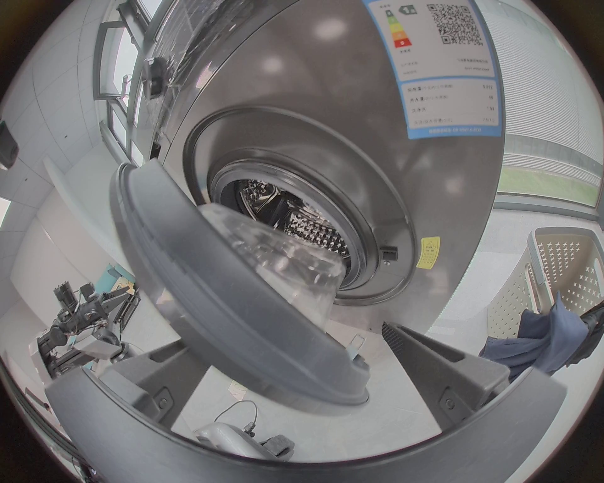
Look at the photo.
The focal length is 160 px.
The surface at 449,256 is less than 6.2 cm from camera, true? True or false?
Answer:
false
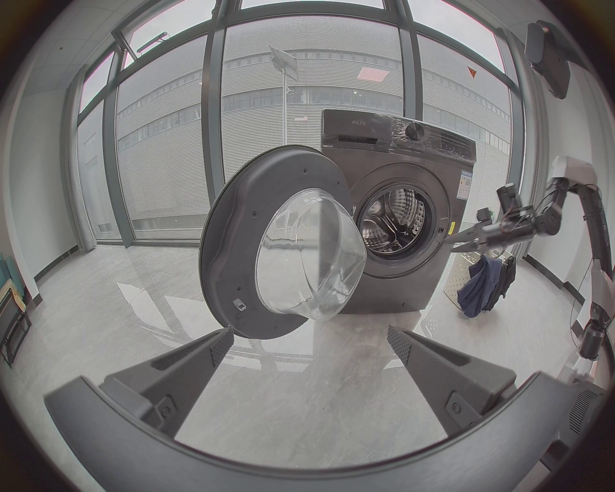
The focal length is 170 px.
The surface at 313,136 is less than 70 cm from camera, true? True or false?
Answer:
false
